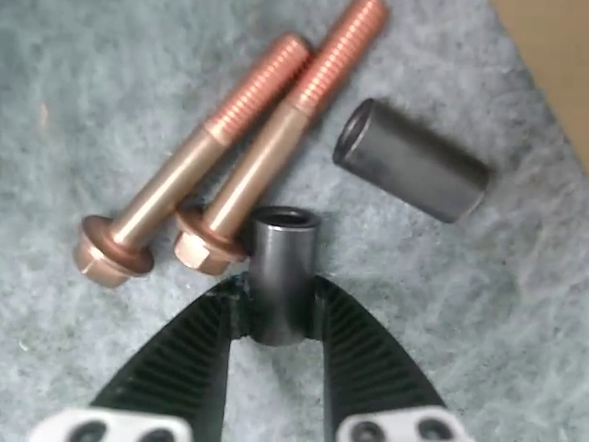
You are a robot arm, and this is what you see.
**Question:** Range to the point at column 207, row 276 (cm)?
**Answer:** 12.1 cm

**Question:** The point at column 524, row 83 — depth (cm)?
**Answer:** 10.9 cm

**Question:** Distance of the point at column 347, row 429 relative to the point at column 207, row 276 (cm)?
**Answer:** 6.2 cm

